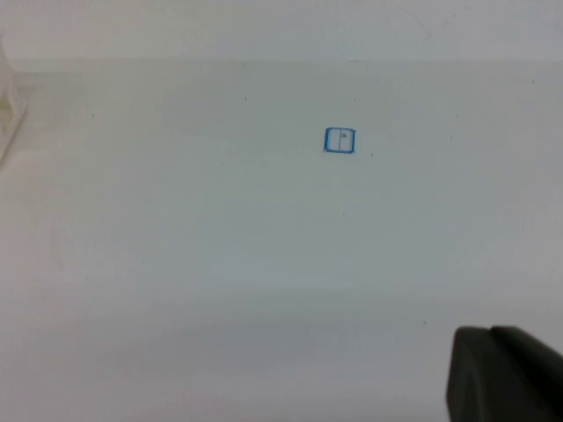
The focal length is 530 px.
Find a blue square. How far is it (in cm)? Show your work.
Location: (339, 140)
Endpoints: (324, 138), (354, 141)
Apparent span = √((354 − 324)² + (141 − 138)²) = 30 px
True span ≈ 2.0 cm
Distance = focal length × true span ÷ apparent span = 530 × 2.0 ÷ 30 = 35.3 cm
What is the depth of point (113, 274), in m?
0.27
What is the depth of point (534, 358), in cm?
9.5
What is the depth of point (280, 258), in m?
0.28
